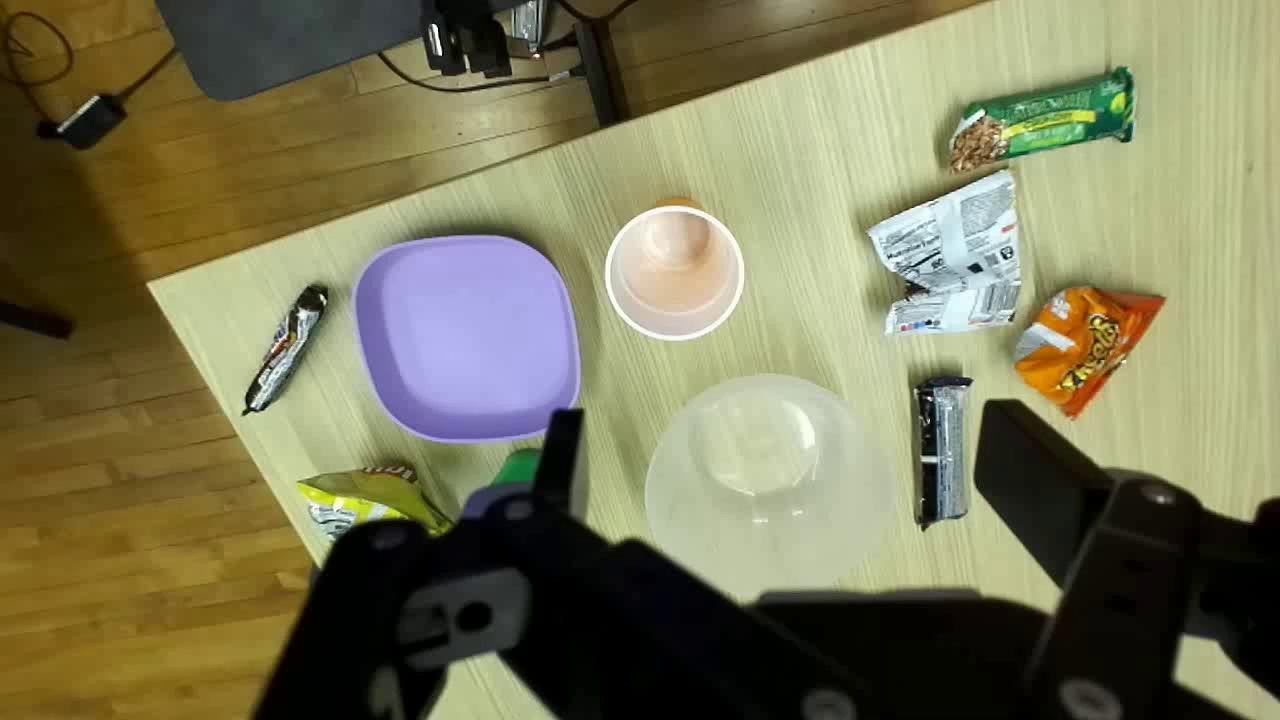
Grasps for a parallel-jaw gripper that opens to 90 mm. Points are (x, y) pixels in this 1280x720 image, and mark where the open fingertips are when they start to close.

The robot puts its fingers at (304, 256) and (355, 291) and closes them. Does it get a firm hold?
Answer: No

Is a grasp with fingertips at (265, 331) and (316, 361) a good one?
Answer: Yes

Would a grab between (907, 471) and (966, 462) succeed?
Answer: Yes

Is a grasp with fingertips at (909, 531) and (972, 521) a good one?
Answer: No

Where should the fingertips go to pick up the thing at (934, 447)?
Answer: [[905, 456], [968, 448]]

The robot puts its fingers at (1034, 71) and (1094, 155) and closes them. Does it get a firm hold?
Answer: Yes

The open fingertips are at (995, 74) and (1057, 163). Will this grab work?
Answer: Yes

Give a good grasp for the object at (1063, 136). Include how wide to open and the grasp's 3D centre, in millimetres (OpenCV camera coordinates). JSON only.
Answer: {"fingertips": [[1030, 75], [1035, 162]], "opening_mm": 63, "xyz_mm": [286, -172, 541]}

